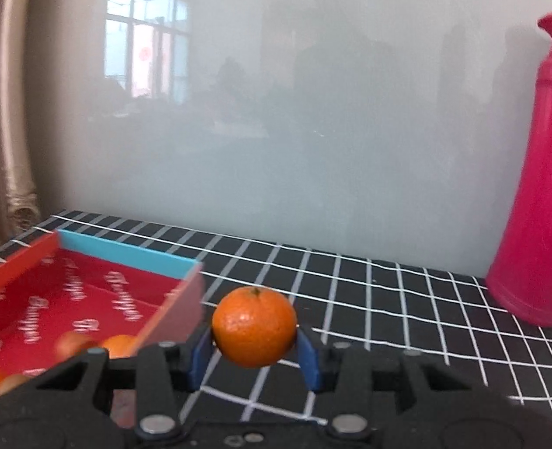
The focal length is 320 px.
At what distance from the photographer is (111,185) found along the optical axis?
0.497 metres

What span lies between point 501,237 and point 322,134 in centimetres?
29.4

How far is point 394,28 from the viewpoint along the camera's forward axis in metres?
0.337

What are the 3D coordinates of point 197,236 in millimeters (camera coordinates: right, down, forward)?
(-106, 16, 430)

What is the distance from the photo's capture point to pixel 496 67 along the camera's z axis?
0.318 metres

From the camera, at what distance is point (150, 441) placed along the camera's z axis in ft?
0.152

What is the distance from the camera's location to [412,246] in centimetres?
42.6

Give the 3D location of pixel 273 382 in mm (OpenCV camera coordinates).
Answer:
(-1, 117, 223)

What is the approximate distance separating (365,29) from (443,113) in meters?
0.143

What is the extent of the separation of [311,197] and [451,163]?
197 millimetres

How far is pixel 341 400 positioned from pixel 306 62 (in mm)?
399

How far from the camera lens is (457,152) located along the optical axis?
372mm

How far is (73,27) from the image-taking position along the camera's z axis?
40.7cm

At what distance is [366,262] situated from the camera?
41.1cm

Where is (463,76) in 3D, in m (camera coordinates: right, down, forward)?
(0.242, -0.194, 0.337)

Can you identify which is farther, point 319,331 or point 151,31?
point 151,31

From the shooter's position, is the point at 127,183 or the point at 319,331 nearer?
the point at 319,331

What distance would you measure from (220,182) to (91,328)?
27.4 cm

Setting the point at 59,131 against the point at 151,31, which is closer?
the point at 151,31

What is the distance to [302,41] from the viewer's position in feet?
1.207

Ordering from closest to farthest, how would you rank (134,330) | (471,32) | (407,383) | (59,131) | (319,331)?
(407,383) → (134,330) → (319,331) → (471,32) → (59,131)

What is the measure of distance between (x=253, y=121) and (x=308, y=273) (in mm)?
209

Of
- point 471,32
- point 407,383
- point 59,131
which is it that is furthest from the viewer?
point 59,131
